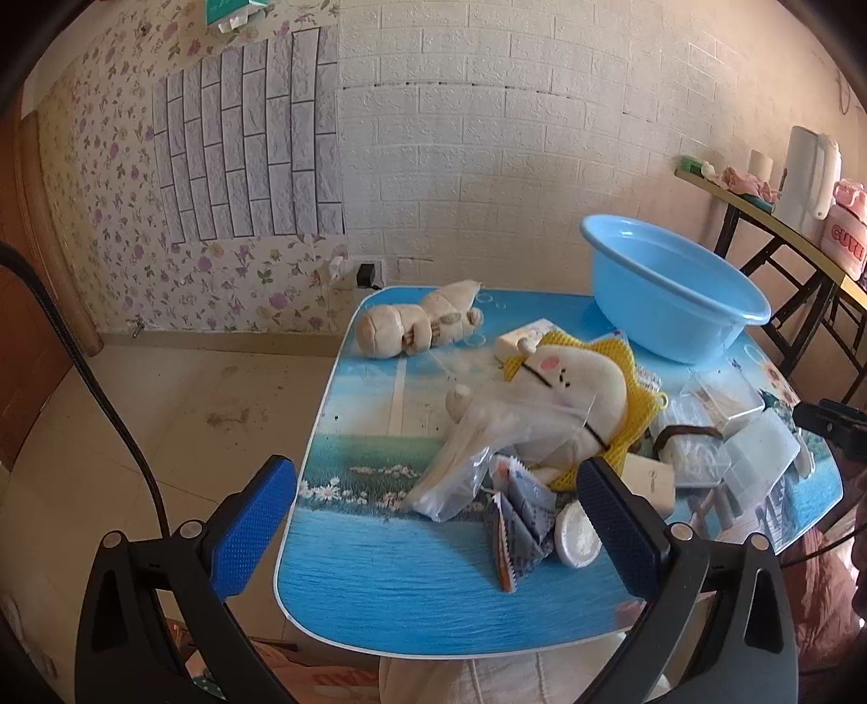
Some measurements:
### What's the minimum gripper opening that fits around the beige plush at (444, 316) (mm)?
About 38 mm across.

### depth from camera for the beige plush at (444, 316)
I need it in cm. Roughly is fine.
That's 27 cm.

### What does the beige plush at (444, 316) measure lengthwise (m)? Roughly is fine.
I'd say 0.10 m.

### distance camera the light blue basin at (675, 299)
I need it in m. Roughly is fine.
0.23 m from the camera.

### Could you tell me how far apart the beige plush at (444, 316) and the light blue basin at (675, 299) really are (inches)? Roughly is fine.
I get 8 in.

